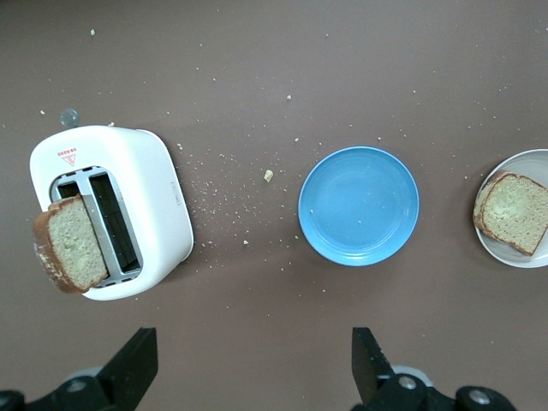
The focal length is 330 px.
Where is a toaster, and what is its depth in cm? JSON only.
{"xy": [121, 169], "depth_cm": 40.1}
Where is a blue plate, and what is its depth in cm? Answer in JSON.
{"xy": [358, 200], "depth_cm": 55.7}
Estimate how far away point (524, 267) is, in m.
0.579
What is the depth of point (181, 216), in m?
0.526
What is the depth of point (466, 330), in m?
0.598
